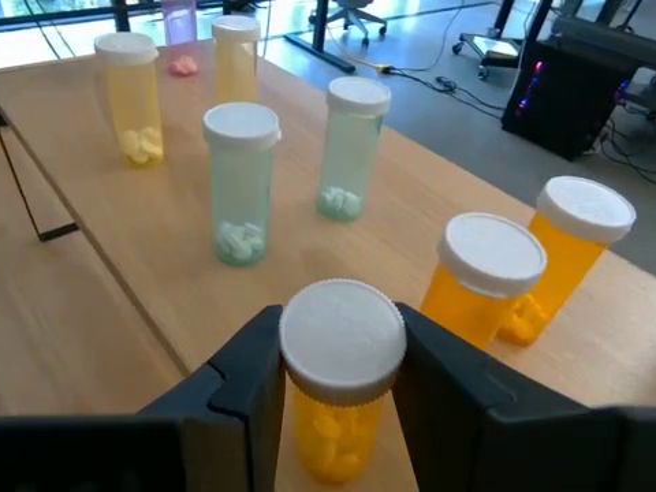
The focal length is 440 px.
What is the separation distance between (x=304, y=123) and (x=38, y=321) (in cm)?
24.3

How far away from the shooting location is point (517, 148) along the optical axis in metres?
2.442

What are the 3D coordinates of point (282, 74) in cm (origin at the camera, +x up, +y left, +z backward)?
(13.3, 3.6, -34.1)

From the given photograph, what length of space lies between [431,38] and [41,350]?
3.883 m

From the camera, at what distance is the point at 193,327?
15.9 cm

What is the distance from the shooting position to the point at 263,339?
0.277 feet

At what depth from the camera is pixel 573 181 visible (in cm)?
14.8

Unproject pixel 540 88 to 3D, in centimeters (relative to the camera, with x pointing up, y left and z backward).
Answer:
(83.0, -111.1, -239.9)

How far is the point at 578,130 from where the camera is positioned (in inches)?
92.85

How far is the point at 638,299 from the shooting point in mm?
208

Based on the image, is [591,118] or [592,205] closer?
[592,205]

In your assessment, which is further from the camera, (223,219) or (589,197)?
(223,219)

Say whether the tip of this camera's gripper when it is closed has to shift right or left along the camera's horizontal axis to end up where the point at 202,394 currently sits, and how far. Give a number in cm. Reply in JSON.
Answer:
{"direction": "left", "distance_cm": 2.1}

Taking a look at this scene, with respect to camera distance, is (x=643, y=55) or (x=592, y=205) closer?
(x=592, y=205)

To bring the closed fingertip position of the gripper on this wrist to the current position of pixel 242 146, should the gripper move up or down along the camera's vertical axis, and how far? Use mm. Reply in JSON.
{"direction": "up", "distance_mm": 52}

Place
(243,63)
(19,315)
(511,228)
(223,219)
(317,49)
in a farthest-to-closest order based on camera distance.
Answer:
1. (317,49)
2. (19,315)
3. (243,63)
4. (223,219)
5. (511,228)

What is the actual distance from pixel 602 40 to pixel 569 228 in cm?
273.0

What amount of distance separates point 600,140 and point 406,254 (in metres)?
2.886

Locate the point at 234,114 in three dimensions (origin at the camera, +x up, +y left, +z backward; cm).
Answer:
(4.7, 3.3, -15.4)

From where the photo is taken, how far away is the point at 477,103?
9.207 ft

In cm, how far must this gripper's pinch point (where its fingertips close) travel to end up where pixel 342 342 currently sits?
2.2

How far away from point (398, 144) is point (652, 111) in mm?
2844

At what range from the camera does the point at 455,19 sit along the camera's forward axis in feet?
13.104

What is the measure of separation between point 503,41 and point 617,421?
3.790 metres

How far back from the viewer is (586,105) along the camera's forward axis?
228.9 cm

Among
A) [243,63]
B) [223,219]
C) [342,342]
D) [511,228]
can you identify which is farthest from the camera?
[243,63]

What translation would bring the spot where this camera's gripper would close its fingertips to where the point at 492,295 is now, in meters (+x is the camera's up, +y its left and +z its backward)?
(0.006, -0.040, -0.008)
